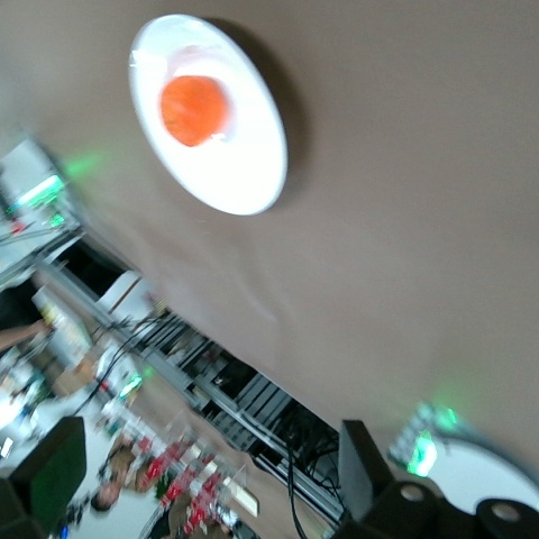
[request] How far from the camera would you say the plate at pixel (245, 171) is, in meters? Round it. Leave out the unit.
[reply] 0.49
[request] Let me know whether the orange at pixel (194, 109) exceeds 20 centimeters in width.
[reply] Nope.
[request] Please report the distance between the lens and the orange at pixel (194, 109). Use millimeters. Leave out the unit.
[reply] 443
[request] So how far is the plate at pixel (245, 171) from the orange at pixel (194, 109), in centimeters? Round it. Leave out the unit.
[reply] 9
